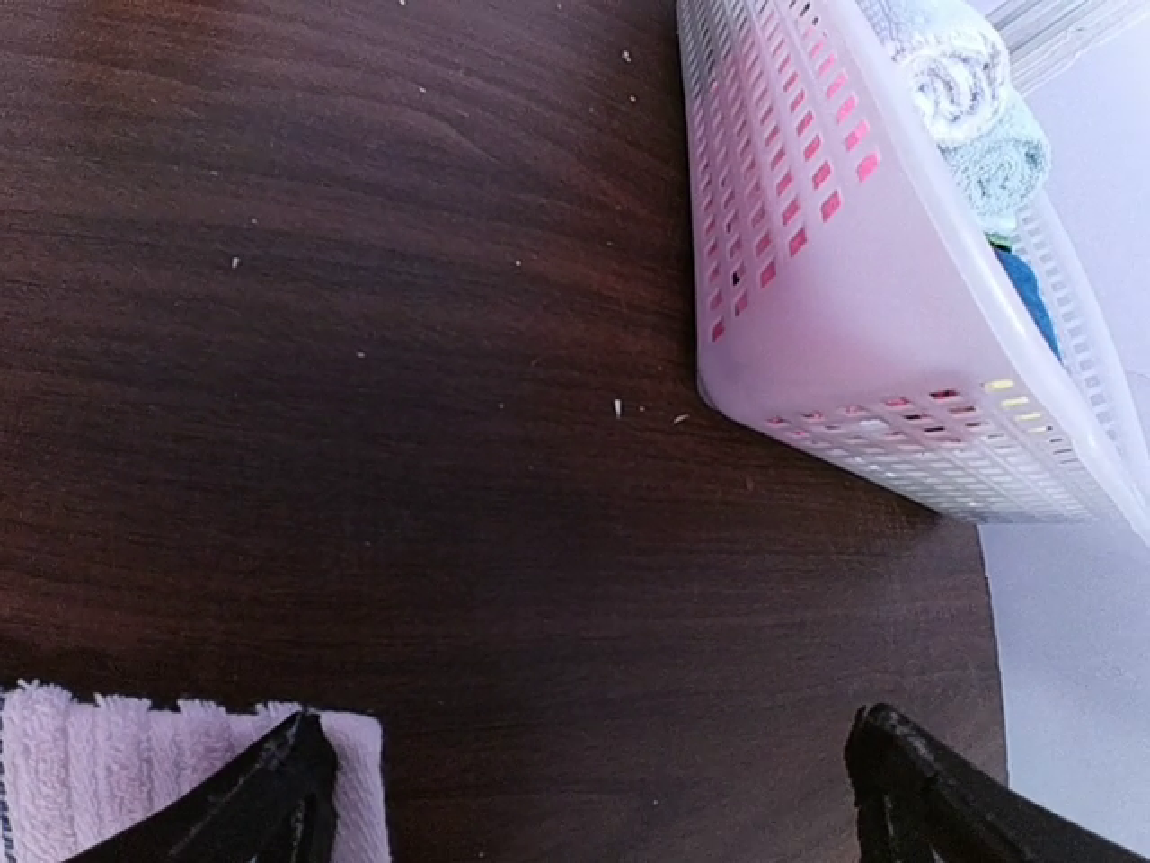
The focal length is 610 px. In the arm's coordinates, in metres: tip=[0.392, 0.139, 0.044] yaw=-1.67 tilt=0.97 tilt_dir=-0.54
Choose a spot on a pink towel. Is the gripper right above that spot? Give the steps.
Pink towel: at (153, 763)
Where the gripper would land: (508, 740)
Offset right in the image ≈ -0.073 m
Offset up in the image ≈ -0.010 m
Image right, in the arm's axes = (cos(yaw), sin(yaw)) = (cos(-1.67), sin(-1.67)) = (-0.099, -0.995)
Image up, in the arm's axes = (-sin(yaw), cos(yaw)) = (0.995, -0.099)
Move = offset right × image right + offset up × image up = -0.073 × (-0.099, -0.995) + (-0.010) × (0.995, -0.099) = (-0.003, 0.074) m
Goal = tip + move = (0.392, 0.139) + (-0.003, 0.074) = (0.389, 0.213) m
Distance to move = √((-0.003)² + 0.074²) = 0.074 m
Lined up (within 0.02 m)? 0.074 ≥ 0.02, so no
